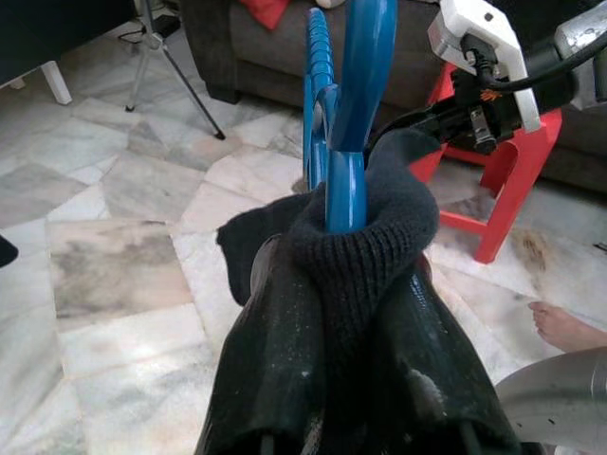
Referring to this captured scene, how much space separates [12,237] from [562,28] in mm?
1302

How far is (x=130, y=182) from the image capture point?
4.026 feet

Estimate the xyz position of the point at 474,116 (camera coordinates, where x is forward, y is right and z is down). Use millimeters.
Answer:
(271, 117, -78)

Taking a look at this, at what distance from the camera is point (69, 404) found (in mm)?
795

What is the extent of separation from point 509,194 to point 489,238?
153 mm

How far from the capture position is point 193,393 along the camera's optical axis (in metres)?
0.816

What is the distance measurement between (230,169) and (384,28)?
1.267 metres

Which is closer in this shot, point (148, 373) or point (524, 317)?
point (148, 373)

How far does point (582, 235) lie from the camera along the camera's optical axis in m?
1.208

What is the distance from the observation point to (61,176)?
1.232m

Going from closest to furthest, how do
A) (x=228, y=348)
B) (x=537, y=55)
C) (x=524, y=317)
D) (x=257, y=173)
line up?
1. (x=228, y=348)
2. (x=537, y=55)
3. (x=524, y=317)
4. (x=257, y=173)

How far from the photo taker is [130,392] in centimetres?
81.3

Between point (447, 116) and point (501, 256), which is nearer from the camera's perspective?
point (447, 116)

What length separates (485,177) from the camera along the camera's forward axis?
1311mm

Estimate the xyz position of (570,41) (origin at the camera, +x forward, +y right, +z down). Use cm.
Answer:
(24.3, 16.6, -11.8)

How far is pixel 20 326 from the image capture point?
89.9cm

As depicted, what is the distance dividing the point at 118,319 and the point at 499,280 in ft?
3.331

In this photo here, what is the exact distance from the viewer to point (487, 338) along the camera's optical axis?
959mm

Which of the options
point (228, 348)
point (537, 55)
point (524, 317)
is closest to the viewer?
point (228, 348)

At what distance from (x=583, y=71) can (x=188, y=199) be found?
1091 mm

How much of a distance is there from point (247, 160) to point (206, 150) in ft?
0.514

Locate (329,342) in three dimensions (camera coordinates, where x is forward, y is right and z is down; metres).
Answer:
(0.064, 0.003, 0.020)

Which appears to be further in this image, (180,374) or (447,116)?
(180,374)
